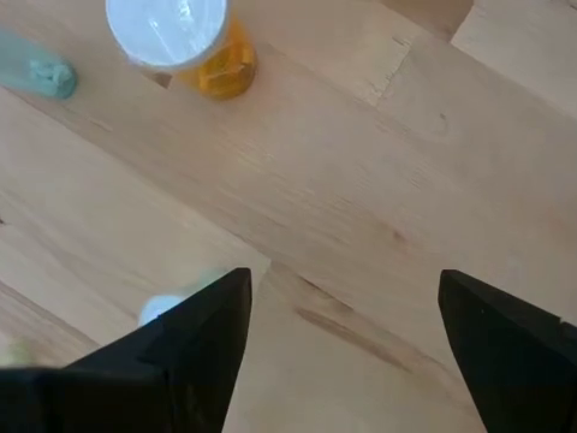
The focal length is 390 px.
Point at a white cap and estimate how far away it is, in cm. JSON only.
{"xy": [168, 31], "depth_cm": 13.8}
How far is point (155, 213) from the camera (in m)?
0.212
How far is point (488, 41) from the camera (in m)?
0.195
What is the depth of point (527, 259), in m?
0.198
